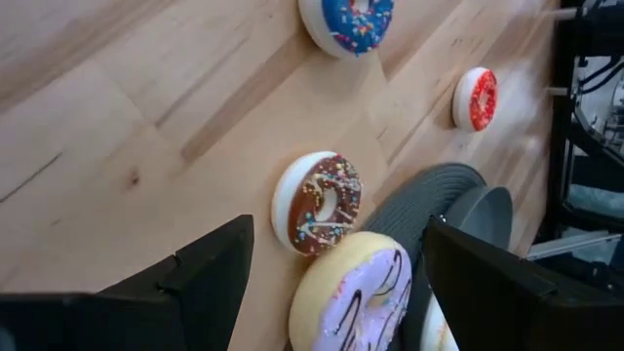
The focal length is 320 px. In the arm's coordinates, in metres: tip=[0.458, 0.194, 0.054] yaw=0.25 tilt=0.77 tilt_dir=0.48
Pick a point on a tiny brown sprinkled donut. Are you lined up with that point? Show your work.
Tiny brown sprinkled donut: at (317, 195)
Spot straight below the gripper: (291, 215)
Error right in the image ≈ 0.012 m
Error up in the image ≈ 0.007 m
Image right, in the arm's axes = (cos(yaw), sin(yaw)) = (cos(0.25), sin(0.25)) = (0.969, 0.247)
Image up, in the arm's axes = (-sin(yaw), cos(yaw)) = (-0.247, 0.969)
Move = error right × image right + error up × image up = 0.012 × (0.969, 0.247) + 0.007 × (-0.247, 0.969) = (0.010, 0.010) m
New position = tip + move = (0.458, 0.194) + (0.010, 0.010) = (0.468, 0.204) m
Length of the move = √(0.010² + 0.010²) = 0.014 m
Lined up (within 0.02 m)? 0.014 < 0.02, so yes
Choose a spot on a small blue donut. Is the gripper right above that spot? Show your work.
Small blue donut: at (358, 27)
Spot straight below the gripper: (291, 215)
Error right in the image ≈ 0.025 m
Error up in the image ≈ 0.075 m
Image right, in the arm's axes = (cos(yaw), sin(yaw)) = (cos(0.25), sin(0.25)) = (0.969, 0.247)
Image up, in the arm's axes = (-sin(yaw), cos(yaw)) = (-0.247, 0.969)
Move = error right × image right + error up × image up = 0.025 × (0.969, 0.247) + 0.075 × (-0.247, 0.969) = (0.006, 0.079) m
New position = tip + move = (0.458, 0.194) + (0.006, 0.079) = (0.464, 0.273) m
Length of the move = √(0.006² + 0.079²) = 0.079 m
Lined up (within 0.02 m)? 0.079 ≥ 0.02, so no
